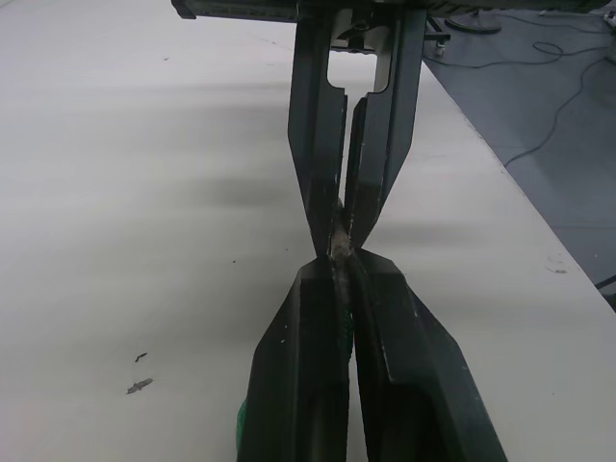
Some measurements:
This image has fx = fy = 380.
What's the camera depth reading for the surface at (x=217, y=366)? approximately 121 mm
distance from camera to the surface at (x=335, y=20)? approximately 106 mm
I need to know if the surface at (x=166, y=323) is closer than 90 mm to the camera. nope
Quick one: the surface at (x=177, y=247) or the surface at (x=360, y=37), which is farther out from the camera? the surface at (x=177, y=247)
